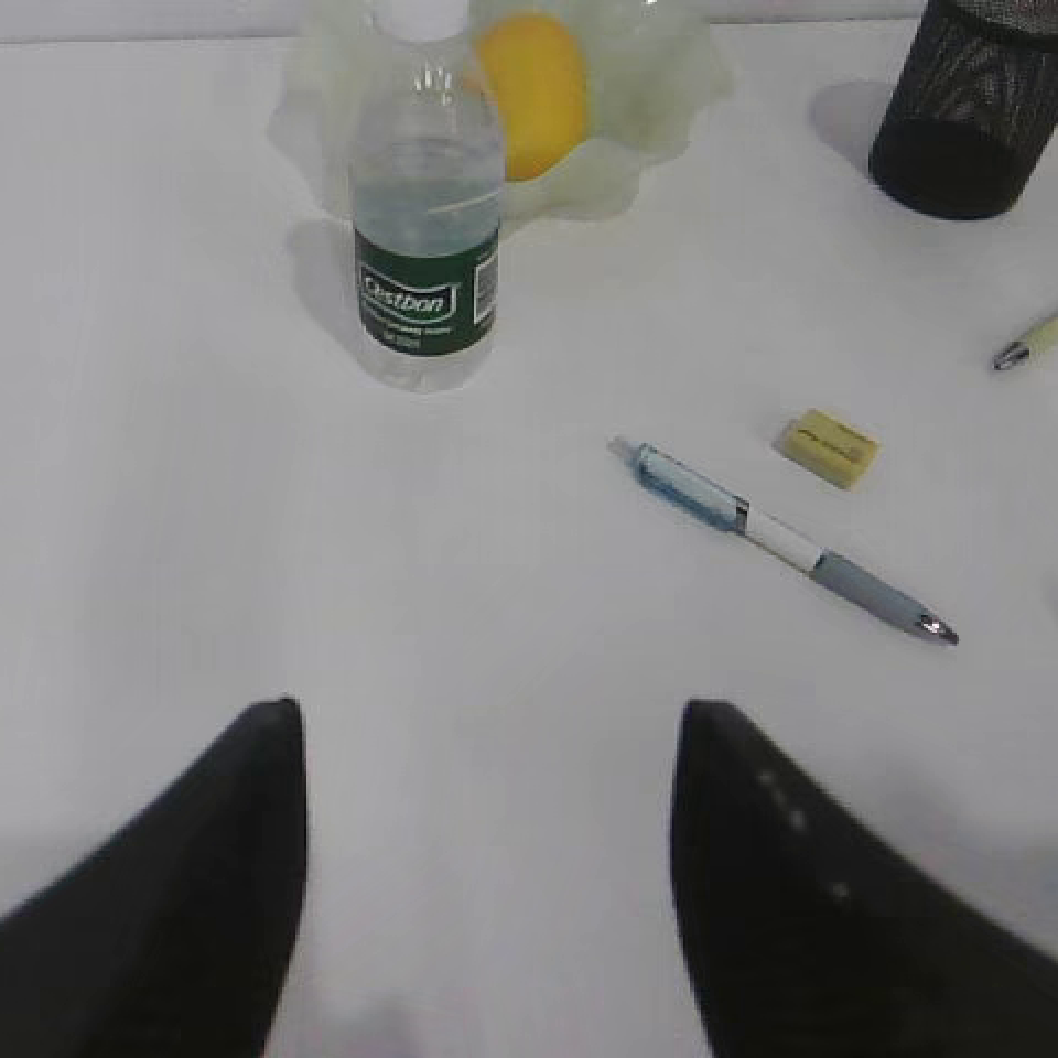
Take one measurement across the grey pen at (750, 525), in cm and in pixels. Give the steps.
Physical span ≈ 15.0 cm
Opposite edges: (611, 445), (953, 643)
Span in the image = √((953 - 611)² + (643 - 445)²) = 395 px
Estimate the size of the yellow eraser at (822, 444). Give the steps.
Physical span ≈ 3.5 cm
Opposite edges: (789, 426), (867, 469)
Span in the image = √((867 - 789)² + (469 - 426)²) = 89 px
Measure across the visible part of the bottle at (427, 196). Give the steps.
Physical span ≈ 5.5 cm
Opposite edges: (351, 196), (499, 196)
Span in the image = 499 - 351 = 148 px
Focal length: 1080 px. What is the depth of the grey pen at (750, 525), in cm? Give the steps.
Depth = focal length · physical span / span in the image = 1080 · 15.0 / 395 = 41.0 cm
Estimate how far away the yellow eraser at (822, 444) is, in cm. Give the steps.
Depth = focal length · physical span / span in the image = 1080 · 3.5 / 89 = 42.5 cm
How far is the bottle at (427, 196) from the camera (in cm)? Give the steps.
Depth = focal length · physical span / span in the image = 1080 · 5.5 / 148 = 40.1 cm
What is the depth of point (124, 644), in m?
0.393
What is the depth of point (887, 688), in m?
0.390
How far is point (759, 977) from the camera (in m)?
0.091
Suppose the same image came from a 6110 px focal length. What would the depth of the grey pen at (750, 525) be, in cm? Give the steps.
Depth = focal length · physical span / span in the image = 6110 · 15.0 / 395 = 232.0 cm
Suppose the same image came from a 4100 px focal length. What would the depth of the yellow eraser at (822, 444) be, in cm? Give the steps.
Depth = focal length · physical span / span in the image = 4100 · 3.5 / 89 = 161.2 cm
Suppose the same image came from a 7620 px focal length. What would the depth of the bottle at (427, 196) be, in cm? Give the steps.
Depth = focal length · physical span / span in the image = 7620 · 5.5 / 148 = 283.2 cm
